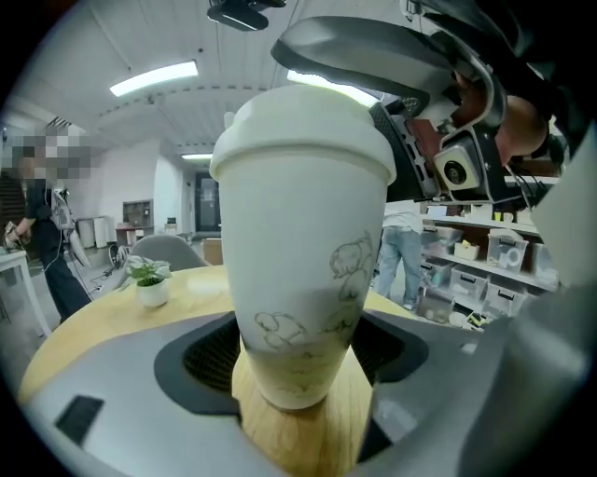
- less depth (the spot at pixel (182, 165) vs the spot at pixel (218, 123)): the spot at pixel (218, 123)
- the spot at pixel (218, 123) → the spot at pixel (182, 165) length: 229 cm
- the spot at pixel (177, 154) minus the spot at pixel (190, 279) depth: 270 cm
- the spot at pixel (212, 244) depth from viewpoint: 219 cm
- depth at the spot at pixel (422, 279): 147 cm
- distance from camera to the spot at pixel (196, 123): 212 cm
